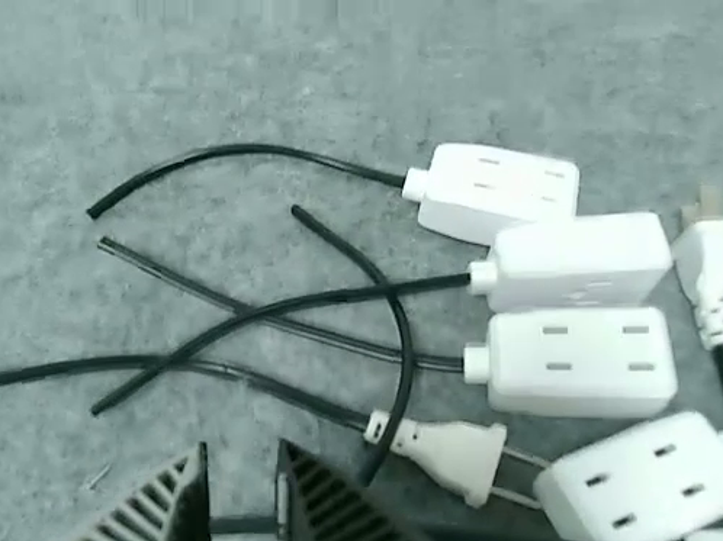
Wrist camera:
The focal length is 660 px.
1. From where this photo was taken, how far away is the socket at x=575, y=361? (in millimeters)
around 172 mm
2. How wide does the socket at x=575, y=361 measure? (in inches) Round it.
around 1 in
